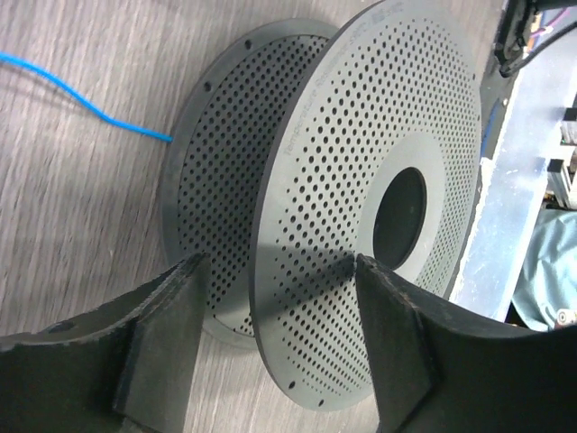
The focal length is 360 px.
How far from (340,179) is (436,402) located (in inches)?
3.16

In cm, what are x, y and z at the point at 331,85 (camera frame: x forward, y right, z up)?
(11.6, 1.4, 4.4)

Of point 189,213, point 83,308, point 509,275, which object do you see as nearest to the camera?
point 83,308

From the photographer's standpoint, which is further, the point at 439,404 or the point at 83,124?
the point at 83,124

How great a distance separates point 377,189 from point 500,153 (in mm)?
437

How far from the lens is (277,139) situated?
109 mm

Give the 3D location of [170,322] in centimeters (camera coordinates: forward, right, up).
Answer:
(10.0, -3.4, -3.0)

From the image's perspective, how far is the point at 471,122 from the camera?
0.692 feet

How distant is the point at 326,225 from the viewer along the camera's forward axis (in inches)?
5.20

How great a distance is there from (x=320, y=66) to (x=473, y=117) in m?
0.14

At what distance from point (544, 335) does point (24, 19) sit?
0.15 meters

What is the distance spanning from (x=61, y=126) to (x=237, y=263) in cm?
10.2

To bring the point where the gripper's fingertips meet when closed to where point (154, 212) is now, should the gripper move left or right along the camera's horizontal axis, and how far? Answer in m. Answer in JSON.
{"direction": "left", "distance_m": 0.055}

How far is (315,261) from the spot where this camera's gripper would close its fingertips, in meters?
0.02

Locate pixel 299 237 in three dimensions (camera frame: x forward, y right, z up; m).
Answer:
(0.123, 0.004, -0.007)

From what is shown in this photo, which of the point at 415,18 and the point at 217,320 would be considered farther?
the point at 217,320

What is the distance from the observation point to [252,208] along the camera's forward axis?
0.19 m

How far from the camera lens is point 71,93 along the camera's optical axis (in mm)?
120

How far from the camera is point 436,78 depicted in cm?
16.5

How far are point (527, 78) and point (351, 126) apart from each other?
52.6 centimetres

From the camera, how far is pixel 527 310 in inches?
41.94

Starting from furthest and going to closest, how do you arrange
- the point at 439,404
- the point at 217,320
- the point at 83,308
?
the point at 217,320
the point at 83,308
the point at 439,404

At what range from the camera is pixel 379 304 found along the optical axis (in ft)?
0.36

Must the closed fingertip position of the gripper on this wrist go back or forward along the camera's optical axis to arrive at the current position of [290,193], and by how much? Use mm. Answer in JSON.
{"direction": "back", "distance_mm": 35}

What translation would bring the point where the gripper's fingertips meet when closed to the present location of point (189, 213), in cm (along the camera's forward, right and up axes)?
(1.5, -4.3, 2.1)

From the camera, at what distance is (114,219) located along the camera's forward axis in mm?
141

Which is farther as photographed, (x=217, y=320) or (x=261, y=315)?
(x=217, y=320)
